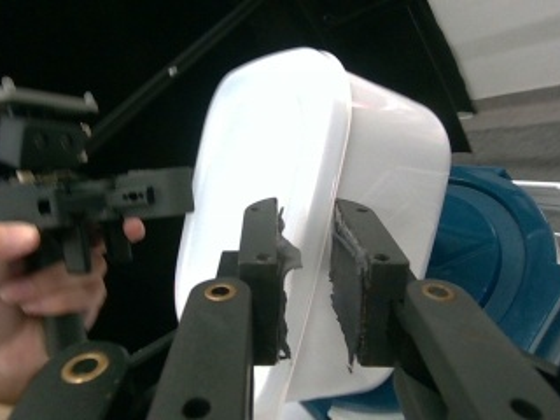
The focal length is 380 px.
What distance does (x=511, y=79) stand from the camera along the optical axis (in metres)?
1.629

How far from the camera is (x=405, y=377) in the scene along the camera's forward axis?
0.070 meters

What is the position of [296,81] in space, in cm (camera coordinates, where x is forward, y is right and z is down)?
(13.7, 0.6, -4.7)

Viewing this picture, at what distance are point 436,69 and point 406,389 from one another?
147.9 cm

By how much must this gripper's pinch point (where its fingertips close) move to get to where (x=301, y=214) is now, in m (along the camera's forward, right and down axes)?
(0.003, -0.001, -0.005)

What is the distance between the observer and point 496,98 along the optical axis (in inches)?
69.51

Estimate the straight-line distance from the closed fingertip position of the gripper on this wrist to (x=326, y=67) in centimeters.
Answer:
5.2

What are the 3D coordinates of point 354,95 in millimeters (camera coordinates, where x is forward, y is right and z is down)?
(123, 24, -37)

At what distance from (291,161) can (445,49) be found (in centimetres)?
186.3

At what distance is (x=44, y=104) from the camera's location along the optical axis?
22.8cm

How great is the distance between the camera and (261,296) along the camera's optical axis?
0.076m

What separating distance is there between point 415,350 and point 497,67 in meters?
1.910

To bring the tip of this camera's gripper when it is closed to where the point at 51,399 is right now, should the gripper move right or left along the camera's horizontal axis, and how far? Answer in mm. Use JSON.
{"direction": "left", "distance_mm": 36}

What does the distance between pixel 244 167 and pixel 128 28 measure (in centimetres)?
108.3

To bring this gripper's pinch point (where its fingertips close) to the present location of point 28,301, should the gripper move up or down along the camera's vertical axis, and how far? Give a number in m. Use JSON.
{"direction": "down", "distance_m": 0.047}

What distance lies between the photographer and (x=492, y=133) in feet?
5.636

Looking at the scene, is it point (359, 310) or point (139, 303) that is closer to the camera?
point (359, 310)

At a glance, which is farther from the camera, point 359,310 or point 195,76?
point 195,76

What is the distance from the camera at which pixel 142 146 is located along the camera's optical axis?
1.119m

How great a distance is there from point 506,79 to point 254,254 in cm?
193.4

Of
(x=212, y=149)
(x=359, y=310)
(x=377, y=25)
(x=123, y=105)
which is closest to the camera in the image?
(x=359, y=310)

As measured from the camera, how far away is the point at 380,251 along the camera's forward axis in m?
0.081

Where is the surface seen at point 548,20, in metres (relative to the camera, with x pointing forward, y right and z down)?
(1.367, 0.962, -0.681)

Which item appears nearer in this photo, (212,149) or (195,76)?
(212,149)

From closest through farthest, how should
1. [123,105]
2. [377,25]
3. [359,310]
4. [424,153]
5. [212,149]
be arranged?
[359,310], [424,153], [212,149], [123,105], [377,25]

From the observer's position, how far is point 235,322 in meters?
0.061

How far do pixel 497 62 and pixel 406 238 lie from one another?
1804 mm
